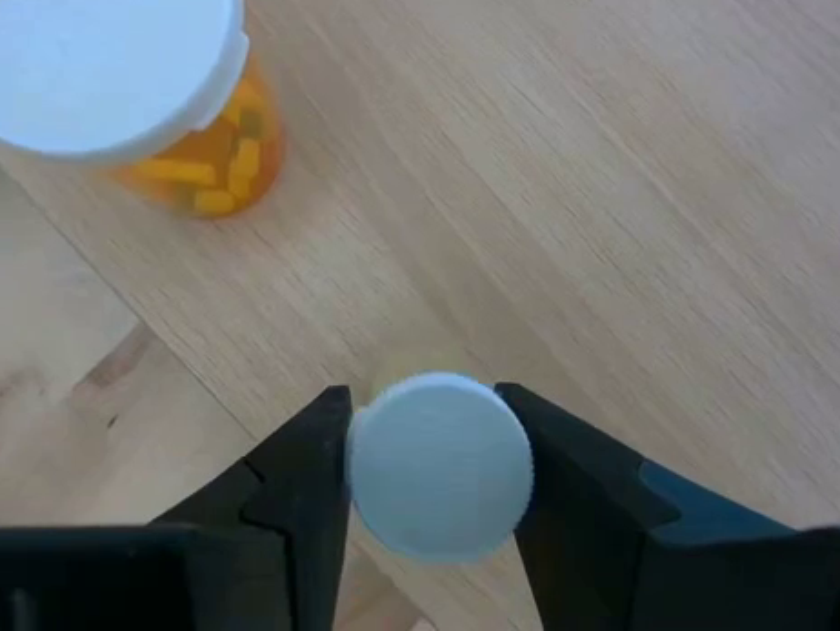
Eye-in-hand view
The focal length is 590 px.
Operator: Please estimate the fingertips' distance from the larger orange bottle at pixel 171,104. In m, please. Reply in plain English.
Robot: Distance from the fingertips to the larger orange bottle at pixel 171,104: 0.067 metres.
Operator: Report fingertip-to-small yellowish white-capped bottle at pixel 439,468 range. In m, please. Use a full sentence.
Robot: Right now, the small yellowish white-capped bottle at pixel 439,468 is 0.027 metres from the gripper tips.
